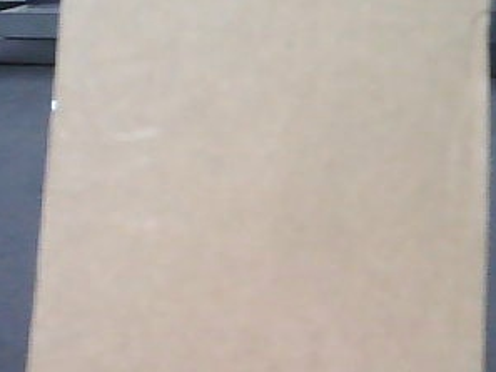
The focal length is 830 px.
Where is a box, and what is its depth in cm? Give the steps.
Position in the image: (258, 292)
Edges: (37, 286), (485, 297)
Apparent size = √((485 − 37)² + (297 − 286)²) = 448 px
True size ≈ 4.7 cm
Depth = focal length × true size ÷ apparent size = 830 × 4.7 ÷ 448 = 8.7 cm
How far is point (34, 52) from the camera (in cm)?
125.0
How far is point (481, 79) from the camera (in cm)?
8.8
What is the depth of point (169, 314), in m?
0.09
